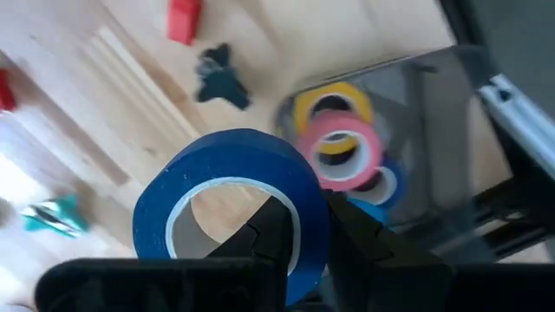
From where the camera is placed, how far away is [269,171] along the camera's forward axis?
3.14 inches

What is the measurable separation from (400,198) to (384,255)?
25.2cm

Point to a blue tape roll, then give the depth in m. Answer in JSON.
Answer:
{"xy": [217, 177], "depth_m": 0.080}

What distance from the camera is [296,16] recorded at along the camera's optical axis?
22.8cm

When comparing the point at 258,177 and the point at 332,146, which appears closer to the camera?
the point at 258,177

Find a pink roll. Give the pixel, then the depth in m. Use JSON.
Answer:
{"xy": [348, 152], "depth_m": 0.228}

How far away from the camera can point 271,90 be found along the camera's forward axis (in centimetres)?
25.1

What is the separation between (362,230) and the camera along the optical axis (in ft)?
0.237

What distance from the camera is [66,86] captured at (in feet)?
0.821

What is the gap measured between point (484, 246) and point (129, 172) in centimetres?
38.8

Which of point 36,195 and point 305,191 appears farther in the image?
point 36,195

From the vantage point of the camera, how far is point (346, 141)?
0.224 metres

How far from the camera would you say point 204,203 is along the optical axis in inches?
11.73

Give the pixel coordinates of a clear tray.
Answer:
(451, 130)

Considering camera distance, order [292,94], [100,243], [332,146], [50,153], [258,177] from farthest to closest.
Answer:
[100,243], [50,153], [292,94], [332,146], [258,177]

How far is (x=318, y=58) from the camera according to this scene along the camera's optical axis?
240mm

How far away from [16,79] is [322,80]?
27.2 centimetres

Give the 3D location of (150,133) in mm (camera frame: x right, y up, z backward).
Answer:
(-123, 24, -267)

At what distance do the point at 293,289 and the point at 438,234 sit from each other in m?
0.276

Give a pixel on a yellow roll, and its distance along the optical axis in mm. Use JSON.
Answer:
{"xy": [334, 99], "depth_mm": 222}

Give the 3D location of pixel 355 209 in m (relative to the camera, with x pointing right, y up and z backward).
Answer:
(0.023, -0.016, -0.086)
